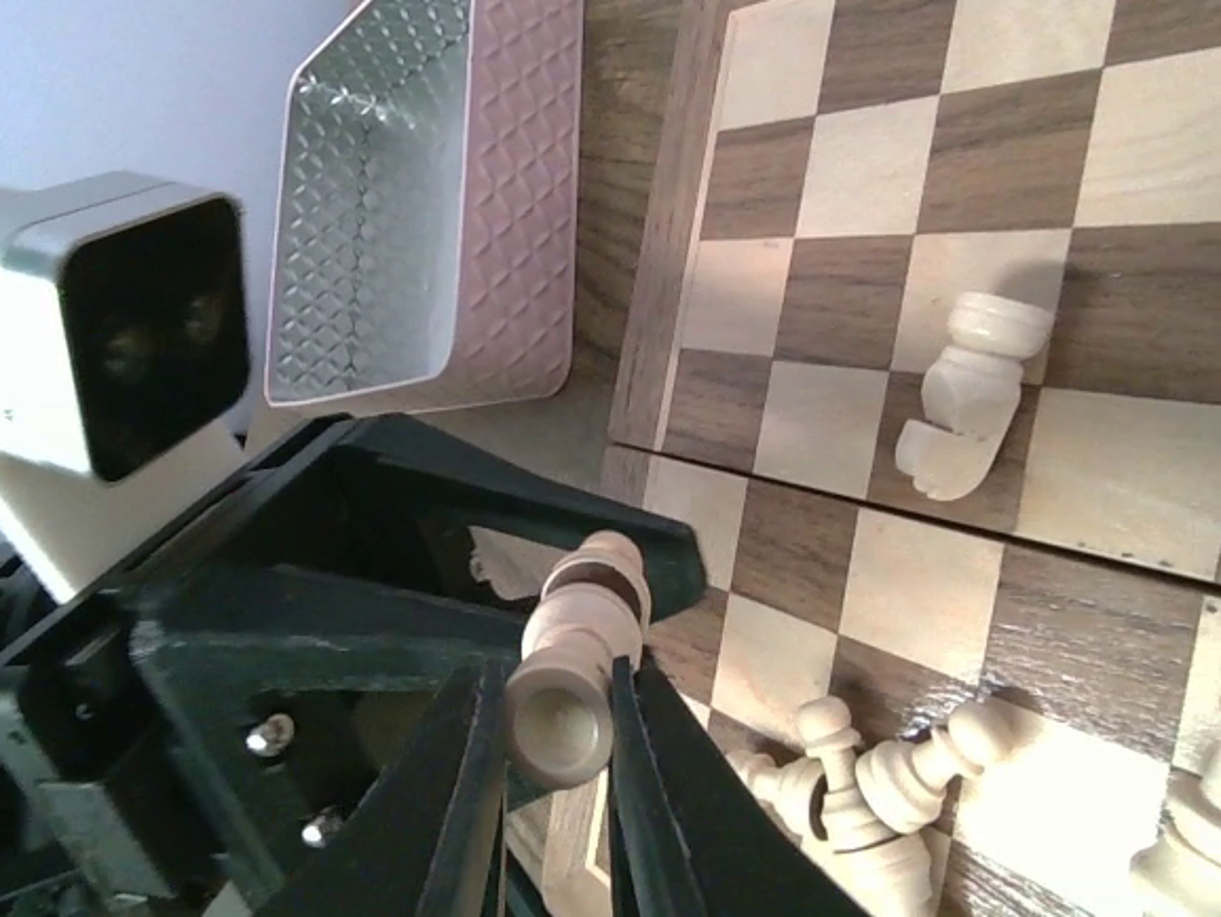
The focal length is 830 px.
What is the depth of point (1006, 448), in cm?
15.6
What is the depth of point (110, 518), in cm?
15.5
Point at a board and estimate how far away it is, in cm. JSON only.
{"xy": [977, 110], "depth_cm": 16.7}
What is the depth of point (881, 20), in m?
0.186
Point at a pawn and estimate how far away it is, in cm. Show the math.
Location: (900, 776)
Endpoints: (872, 804), (1004, 721)
Apparent size = √((1004 - 872)² + (804 - 721)²) = 156 px
True size ≈ 2.9 cm
Depth = focal length × true size / apparent size = 830 × 2.9 / 156 = 15.4 cm
